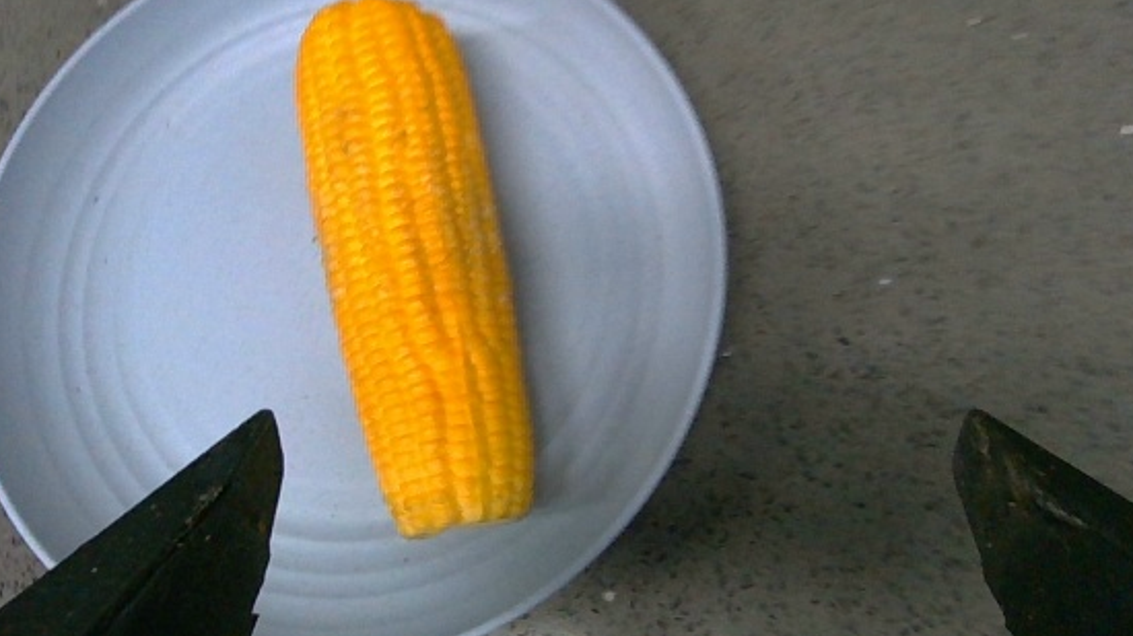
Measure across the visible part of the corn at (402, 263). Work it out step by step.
True size ~ 4.7 cm
Opposite edges: (327, 278), (503, 245)
Size in the image = sqrt((503 - 327)**2 + (278 - 245)**2) = 179 px
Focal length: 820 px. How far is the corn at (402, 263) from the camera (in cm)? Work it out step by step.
Depth = focal length * true size / size in the image = 820 * 4.7 / 179 = 21.5 cm
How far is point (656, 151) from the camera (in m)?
0.243
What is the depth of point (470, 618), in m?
0.205
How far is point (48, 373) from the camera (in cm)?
24.5
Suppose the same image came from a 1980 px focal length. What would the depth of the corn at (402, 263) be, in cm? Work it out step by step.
Depth = focal length * true size / size in the image = 1980 * 4.7 / 179 = 52.0 cm
